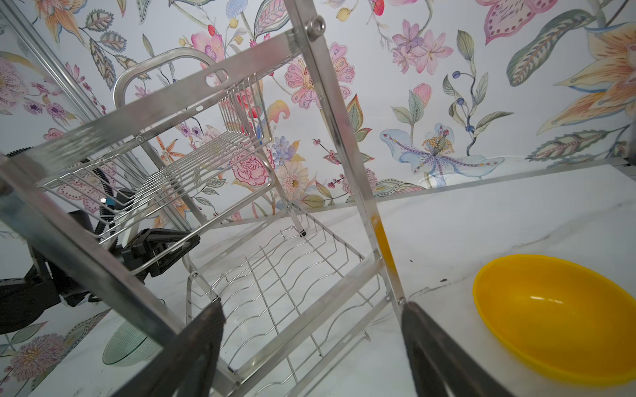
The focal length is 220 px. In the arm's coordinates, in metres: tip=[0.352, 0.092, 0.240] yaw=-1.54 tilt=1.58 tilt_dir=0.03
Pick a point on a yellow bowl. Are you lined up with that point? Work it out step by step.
Yellow bowl: pixel (557, 310)
Spot straight below the gripper: below the image
Gap right in the image ≈ 0.191 m
Gap up in the image ≈ 0.087 m
Image right, in the arm's axes = (cos(yaw), sin(yaw)) = (cos(-1.54), sin(-1.54)) = (0.031, -1.000)
Image up, in the arm's axes = (-sin(yaw), cos(yaw)) = (1.000, 0.031)
Move = gap right × image right + gap up × image up = 0.191 × (0.031, -1.000) + 0.087 × (1.000, 0.031) = (0.093, -0.188) m
Target = tip + move = (0.352, 0.092) + (0.093, -0.188) = (0.445, -0.096) m
Distance to move = √(0.093² + (-0.188)²) = 0.210 m
Lined up (within 0.02 m)? 0.210 ≥ 0.02, so no
